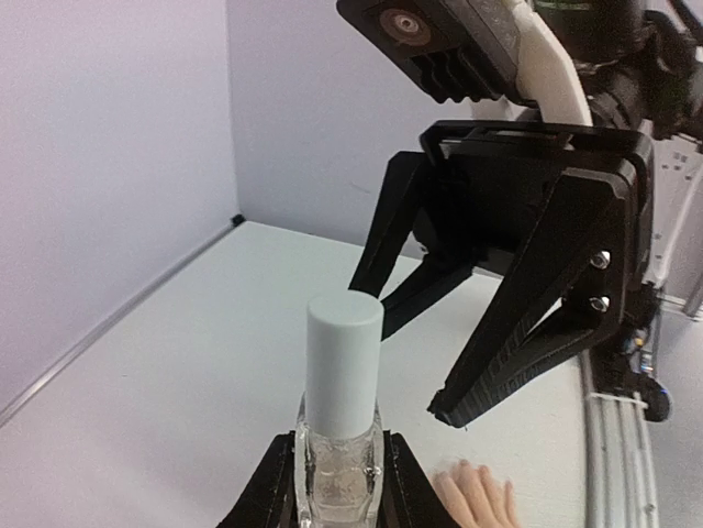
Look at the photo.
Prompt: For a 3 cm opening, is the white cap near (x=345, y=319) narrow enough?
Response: Yes

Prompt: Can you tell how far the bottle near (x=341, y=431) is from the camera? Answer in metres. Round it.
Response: 0.08 m

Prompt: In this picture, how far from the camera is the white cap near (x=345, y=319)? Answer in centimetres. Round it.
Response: 7 cm

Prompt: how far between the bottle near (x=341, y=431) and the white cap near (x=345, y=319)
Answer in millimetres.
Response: 26 mm

